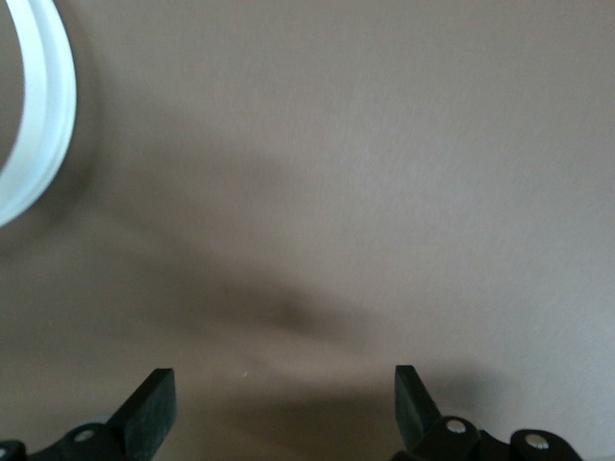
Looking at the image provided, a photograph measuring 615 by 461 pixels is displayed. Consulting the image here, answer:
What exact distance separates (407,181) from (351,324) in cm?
8.3

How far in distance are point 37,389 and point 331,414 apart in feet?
0.519

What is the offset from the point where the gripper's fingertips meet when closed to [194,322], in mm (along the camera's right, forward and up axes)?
(-51, 31, 16)

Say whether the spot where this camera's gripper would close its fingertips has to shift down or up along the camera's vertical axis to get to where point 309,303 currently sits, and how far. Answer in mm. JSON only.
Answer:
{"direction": "up", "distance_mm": 25}

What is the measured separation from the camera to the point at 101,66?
16.6cm

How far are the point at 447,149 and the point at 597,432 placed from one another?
0.215 meters

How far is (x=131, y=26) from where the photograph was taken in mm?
164

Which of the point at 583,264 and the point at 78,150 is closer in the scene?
the point at 78,150

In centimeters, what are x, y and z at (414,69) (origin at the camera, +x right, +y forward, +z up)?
(5.1, 18.1, 8.1)

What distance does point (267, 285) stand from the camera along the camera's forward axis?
0.643 feet

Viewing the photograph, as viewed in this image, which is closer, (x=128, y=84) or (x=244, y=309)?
(x=128, y=84)

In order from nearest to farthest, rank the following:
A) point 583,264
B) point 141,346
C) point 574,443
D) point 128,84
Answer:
1. point 128,84
2. point 141,346
3. point 583,264
4. point 574,443

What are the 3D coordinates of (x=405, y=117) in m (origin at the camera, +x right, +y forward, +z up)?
(0.048, 0.186, 0.059)

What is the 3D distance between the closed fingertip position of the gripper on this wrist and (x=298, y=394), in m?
0.055

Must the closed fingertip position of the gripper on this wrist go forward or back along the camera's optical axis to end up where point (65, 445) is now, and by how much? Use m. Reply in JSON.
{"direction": "back", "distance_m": 0.065}

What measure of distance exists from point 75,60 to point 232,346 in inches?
6.13

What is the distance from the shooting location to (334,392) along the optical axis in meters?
0.214

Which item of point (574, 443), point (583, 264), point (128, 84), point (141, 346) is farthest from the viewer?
point (574, 443)

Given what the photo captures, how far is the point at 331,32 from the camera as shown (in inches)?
6.83

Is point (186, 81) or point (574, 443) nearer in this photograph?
point (186, 81)

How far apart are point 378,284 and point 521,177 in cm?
9.7

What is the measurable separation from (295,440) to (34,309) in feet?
0.517

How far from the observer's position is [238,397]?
0.208 m

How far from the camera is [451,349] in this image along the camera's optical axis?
217 millimetres

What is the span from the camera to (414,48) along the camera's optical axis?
7.06 inches

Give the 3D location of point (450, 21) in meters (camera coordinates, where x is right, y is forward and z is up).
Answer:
(0.068, 0.179, 0.103)

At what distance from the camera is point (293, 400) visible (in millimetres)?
212
